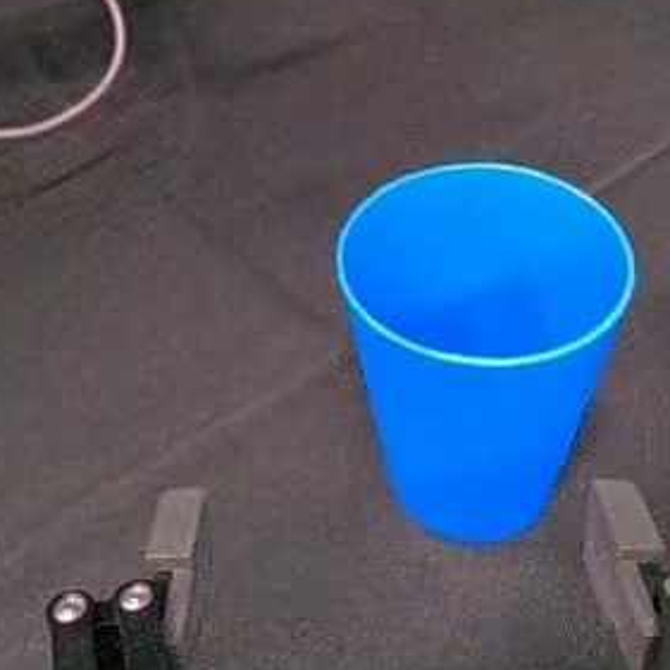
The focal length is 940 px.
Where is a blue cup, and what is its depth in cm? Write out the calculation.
Location: (485, 270)
Opposite edges: (460, 166), (546, 506)
Size in pixels = sqrt((546 - 460)^2 + (506 - 166)^2) = 351 px
Actual size: about 8.9 cm
Distance = focal length * actual size / size in pixels = 940 * 8.9 / 351 = 23.8 cm
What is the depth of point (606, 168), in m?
0.36
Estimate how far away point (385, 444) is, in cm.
24.0
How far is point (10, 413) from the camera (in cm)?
28.2
